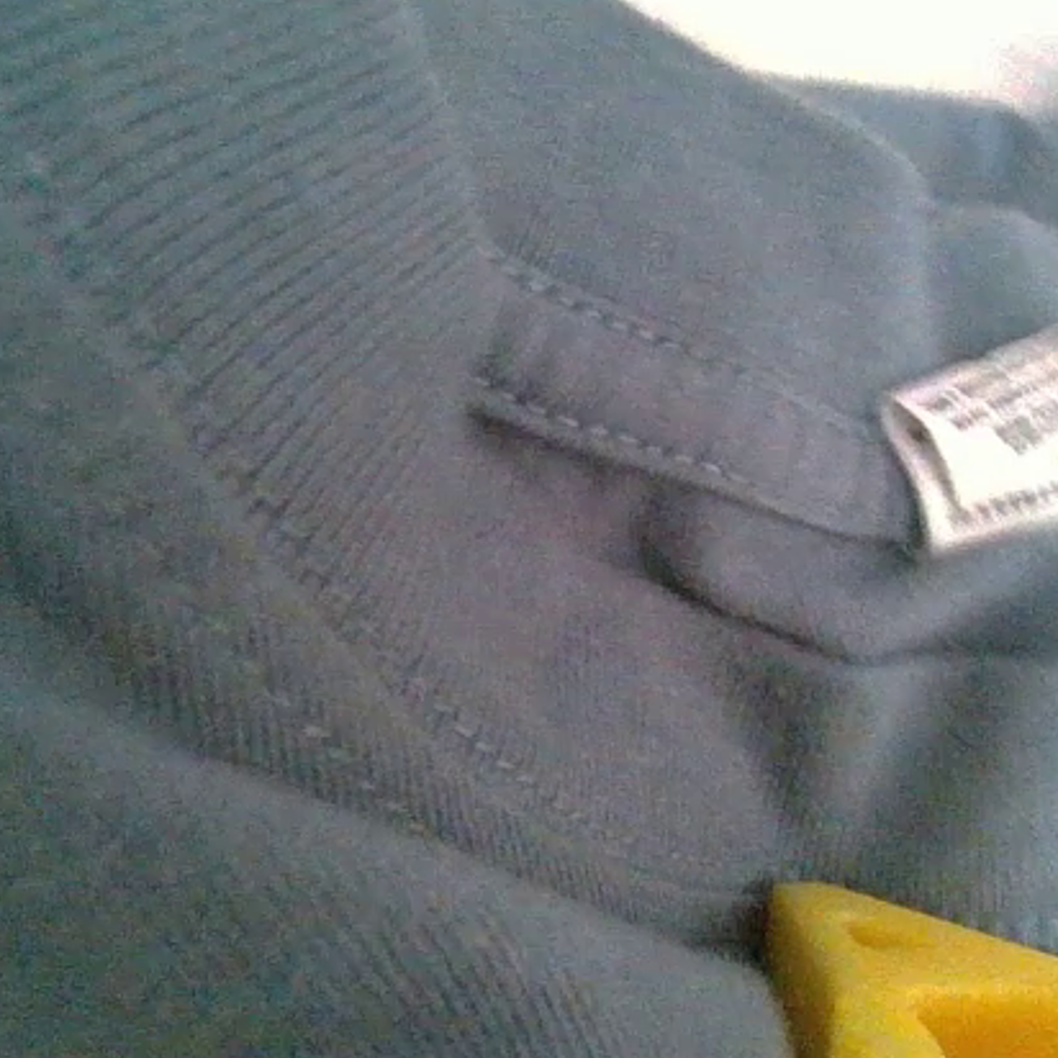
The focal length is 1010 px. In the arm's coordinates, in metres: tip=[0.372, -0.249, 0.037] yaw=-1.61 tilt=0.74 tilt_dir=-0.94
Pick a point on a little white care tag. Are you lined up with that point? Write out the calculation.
Little white care tag: at (1023, 435)
Spot straight below the gripper: (575, 936)
Gap right in the picture ≈ 0.046 m
Gap up in the picture ≈ 0.047 m
Picture right, in the arm's axes = (cos(yaw), sin(yaw)) = (cos(-1.61), sin(-1.61)) = (-0.039, -0.999)
Picture up, in the arm's axes = (-sin(yaw), cos(yaw)) = (0.999, -0.039)
Move = gap right × picture right + gap up × picture up = 0.046 × (-0.039, -0.999) + 0.047 × (0.999, -0.039) = (0.045, -0.048) m
Target = tip + move = (0.372, -0.249) + (0.045, -0.048) = (0.417, -0.297) m
Length of the move = √(0.045² + (-0.048)²) = 0.066 m
Lined up (within 0.02 m)? 0.066 ≥ 0.02, so no
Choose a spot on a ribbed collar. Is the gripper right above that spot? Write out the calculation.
Ribbed collar: at (199, 281)
Spot straight below the gripper: (575, 936)
Gap right in the picture ≈ -0.034 m
Gap up in the picture ≈ 0.055 m
Picture right, in the arm's axes = (cos(yaw), sin(yaw)) = (cos(-1.61), sin(-1.61)) = (-0.039, -0.999)
Picture up, in the arm's axes = (-sin(yaw), cos(yaw)) = (0.999, -0.039)
Move = gap right × picture right + gap up × picture up = -0.034 × (-0.039, -0.999) + 0.055 × (0.999, -0.039) = (0.056, 0.032) m
Target = tip + move = (0.372, -0.249) + (0.056, 0.032) = (0.428, -0.217) m
Length of the move = √(0.056² + 0.032²) = 0.064 m
Lined up (within 0.02 m)? 0.064 ≥ 0.02, so no
